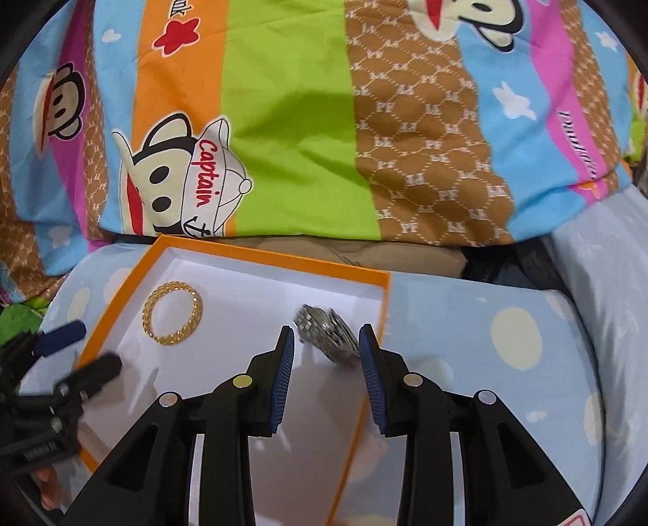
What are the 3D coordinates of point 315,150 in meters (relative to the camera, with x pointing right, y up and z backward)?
(-0.011, 0.129, -0.244)

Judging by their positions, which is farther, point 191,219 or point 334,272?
point 191,219

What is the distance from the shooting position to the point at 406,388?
0.223ft

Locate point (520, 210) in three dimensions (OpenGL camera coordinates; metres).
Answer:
(0.179, 0.057, -0.175)

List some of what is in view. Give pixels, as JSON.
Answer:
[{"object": "silver link watch band", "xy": [324, 336]}]

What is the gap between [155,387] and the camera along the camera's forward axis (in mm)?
138

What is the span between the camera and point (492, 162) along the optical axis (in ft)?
0.62

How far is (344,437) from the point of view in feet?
0.39

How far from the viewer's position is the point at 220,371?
0.15 m

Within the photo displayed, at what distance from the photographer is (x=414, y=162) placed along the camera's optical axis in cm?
20.8

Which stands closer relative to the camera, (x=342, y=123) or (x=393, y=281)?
(x=393, y=281)

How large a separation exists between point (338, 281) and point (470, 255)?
0.577 feet

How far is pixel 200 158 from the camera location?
0.25 metres

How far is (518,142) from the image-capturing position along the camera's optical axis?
0.628ft

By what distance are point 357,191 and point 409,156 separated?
66mm

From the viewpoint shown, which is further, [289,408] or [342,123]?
[342,123]

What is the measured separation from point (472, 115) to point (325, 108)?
0.529ft

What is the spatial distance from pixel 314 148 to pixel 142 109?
0.24 m
